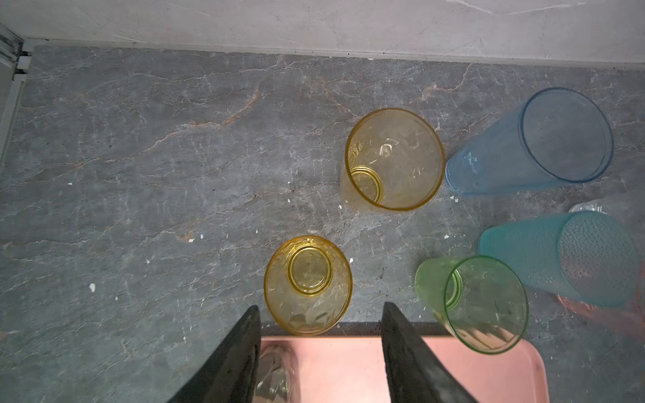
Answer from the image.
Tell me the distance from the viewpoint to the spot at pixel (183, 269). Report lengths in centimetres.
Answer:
Maybe 29.4 centimetres.
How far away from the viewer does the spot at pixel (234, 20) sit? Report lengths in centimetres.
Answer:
That's 32.9 centimetres.
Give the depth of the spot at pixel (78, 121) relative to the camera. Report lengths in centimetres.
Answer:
Roughly 32.4 centimetres.
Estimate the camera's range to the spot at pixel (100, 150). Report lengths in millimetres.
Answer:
It's 318 millimetres away.
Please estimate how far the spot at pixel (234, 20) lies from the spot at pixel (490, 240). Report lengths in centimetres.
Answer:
Straight line: 45.8 centimetres.
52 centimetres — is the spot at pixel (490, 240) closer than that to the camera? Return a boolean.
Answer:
true
